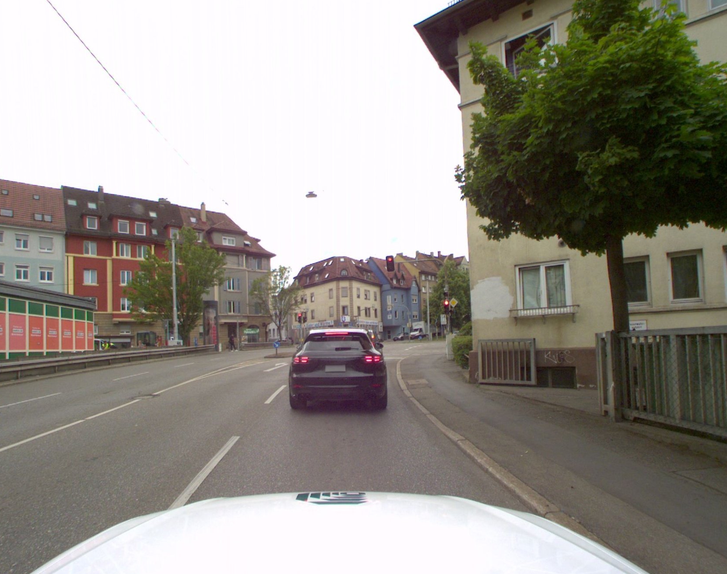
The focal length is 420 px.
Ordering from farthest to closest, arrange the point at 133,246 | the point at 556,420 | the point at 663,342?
the point at 133,246 > the point at 556,420 > the point at 663,342

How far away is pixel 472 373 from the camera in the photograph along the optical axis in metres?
11.3

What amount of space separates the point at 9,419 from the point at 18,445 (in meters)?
2.86

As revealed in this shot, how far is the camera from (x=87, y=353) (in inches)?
732

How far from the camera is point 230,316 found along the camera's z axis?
57.4 metres

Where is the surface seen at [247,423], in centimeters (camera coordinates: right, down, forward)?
(-202, 233, 698)

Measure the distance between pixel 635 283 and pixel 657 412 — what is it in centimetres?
559

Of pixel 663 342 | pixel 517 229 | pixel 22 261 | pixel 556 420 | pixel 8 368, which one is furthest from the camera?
pixel 22 261

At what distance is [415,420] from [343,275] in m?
68.0

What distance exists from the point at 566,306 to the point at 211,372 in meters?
12.7

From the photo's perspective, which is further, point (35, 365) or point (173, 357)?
point (173, 357)

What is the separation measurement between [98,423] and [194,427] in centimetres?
196

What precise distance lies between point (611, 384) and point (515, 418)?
138 cm

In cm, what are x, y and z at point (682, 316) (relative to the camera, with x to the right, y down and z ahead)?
(654, 66, 946)

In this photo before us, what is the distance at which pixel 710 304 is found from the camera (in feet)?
30.4

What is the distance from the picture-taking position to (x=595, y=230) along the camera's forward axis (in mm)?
6321

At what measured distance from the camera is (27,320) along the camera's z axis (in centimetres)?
1728

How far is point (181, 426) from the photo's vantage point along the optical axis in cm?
668

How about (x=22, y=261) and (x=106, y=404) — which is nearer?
(x=106, y=404)

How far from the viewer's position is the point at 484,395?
925cm

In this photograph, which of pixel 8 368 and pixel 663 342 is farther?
pixel 8 368

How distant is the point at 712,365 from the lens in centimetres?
478

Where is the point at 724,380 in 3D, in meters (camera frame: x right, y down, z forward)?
(3.69, 0.98, 4.68)
